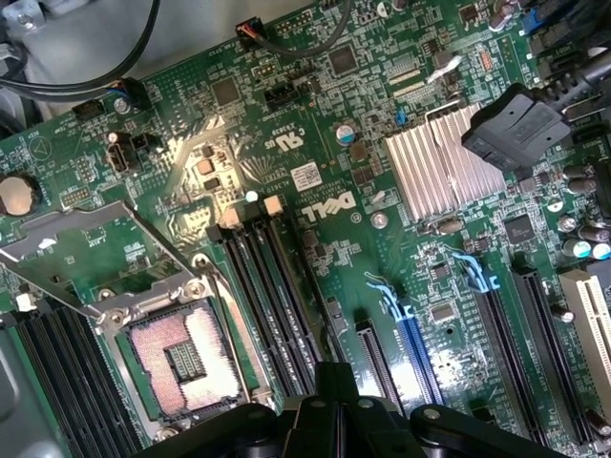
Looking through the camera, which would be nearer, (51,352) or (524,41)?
(524,41)

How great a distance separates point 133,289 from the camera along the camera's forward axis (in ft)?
0.66

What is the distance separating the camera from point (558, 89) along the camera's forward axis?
0.341ft

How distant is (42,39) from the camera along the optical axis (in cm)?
20.3

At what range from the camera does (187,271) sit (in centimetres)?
18.4

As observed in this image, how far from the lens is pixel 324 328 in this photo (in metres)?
0.19

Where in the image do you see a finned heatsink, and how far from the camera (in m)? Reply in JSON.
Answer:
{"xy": [440, 172], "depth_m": 0.172}

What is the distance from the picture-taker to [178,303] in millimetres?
197

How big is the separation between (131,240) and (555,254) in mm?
215

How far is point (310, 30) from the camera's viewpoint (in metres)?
0.18

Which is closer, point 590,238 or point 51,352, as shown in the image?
point 590,238

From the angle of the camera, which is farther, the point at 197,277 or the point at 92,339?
the point at 92,339

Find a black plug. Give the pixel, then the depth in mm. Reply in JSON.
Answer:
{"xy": [521, 130], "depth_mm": 113}

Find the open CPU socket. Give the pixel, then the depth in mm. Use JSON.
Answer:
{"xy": [181, 359], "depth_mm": 201}

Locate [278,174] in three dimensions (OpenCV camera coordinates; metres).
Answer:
(-0.013, -0.030, 0.188)

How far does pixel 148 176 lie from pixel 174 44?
72mm

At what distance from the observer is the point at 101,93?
0.18m

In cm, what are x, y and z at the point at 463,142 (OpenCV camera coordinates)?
(5.2, -3.0, 12.3)

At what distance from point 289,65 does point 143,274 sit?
13.1cm

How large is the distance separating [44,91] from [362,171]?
0.13 metres
